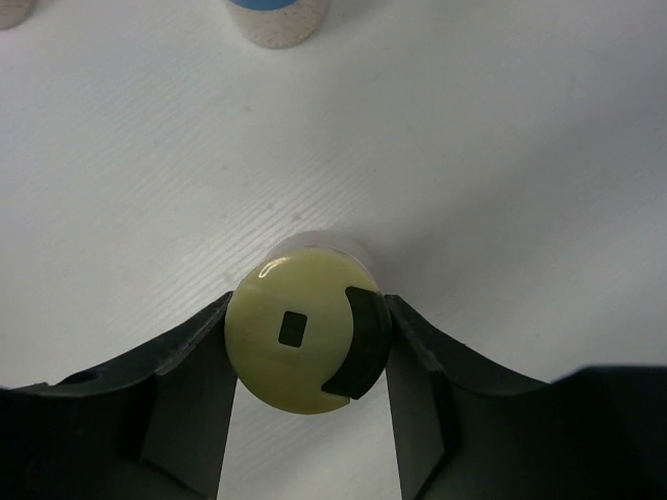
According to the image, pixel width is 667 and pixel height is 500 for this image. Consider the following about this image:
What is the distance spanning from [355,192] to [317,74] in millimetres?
70

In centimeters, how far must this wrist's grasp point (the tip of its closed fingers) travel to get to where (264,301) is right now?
4.0

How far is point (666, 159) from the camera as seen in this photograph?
0.22 m

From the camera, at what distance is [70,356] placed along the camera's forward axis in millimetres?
240

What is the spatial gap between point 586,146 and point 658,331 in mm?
110

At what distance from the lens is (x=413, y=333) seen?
0.334ft

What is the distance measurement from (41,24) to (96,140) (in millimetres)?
75

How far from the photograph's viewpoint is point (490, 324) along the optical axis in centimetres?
22.6

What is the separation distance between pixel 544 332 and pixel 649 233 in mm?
79

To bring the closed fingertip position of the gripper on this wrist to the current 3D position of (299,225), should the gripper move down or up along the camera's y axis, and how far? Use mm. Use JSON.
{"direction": "up", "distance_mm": 35}

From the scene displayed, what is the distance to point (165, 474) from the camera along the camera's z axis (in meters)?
0.08

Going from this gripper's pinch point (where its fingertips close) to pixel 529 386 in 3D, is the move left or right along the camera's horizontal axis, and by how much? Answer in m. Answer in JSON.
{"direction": "right", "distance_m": 0.038}

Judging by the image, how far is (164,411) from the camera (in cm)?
7.8

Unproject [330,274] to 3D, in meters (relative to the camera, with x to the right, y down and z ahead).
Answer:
(0.000, 0.005, 0.110)

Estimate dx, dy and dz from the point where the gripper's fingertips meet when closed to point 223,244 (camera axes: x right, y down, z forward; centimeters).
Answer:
(-5.5, -2.4, 8.4)

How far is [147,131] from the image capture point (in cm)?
23.4

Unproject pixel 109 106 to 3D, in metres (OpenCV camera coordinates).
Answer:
(-0.128, -0.087, 0.235)

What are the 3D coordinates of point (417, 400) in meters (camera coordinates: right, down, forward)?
(0.019, 0.032, 0.089)

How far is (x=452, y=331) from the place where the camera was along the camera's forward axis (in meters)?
0.23

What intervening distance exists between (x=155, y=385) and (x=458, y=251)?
0.610ft

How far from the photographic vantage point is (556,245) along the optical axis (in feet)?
0.73

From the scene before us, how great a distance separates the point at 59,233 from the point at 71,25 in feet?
0.40
